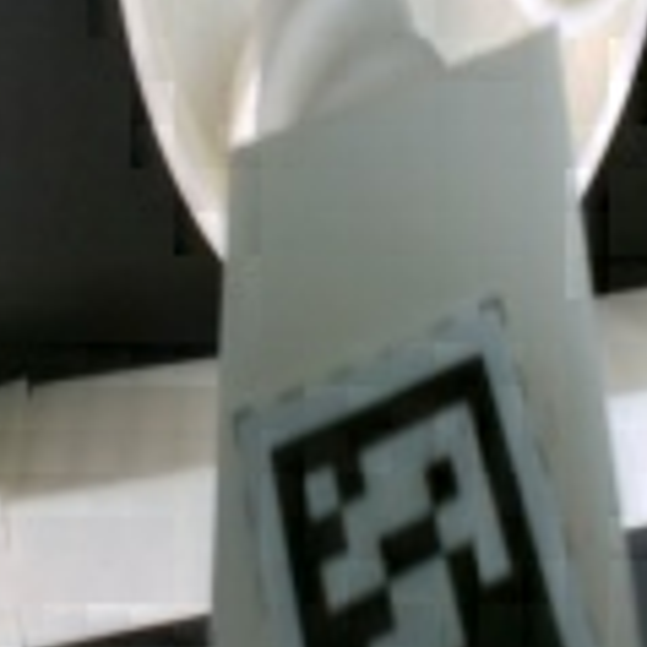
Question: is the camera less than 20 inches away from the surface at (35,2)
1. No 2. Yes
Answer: 2

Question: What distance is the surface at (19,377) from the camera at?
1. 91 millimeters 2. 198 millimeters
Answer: 2

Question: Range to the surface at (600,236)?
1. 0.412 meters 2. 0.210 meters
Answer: 2

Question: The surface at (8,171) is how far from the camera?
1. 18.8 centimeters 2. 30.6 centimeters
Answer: 1

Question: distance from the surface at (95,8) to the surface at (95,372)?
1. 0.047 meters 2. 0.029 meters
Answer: 1

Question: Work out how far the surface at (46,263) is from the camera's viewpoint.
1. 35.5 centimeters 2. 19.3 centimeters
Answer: 2

